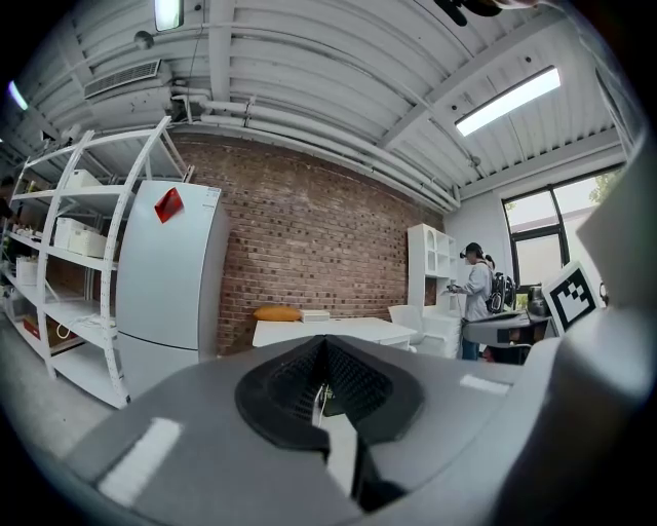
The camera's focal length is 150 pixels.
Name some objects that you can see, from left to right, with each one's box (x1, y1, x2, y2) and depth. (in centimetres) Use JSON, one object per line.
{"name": "orange cushion", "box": [254, 306, 301, 322], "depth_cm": 117.5}
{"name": "white storage box", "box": [301, 309, 330, 323], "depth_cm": 125.6}
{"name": "white chair", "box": [388, 305, 461, 359], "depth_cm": 144.1}
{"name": "white bookcase", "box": [408, 224, 459, 315], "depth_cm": 188.4}

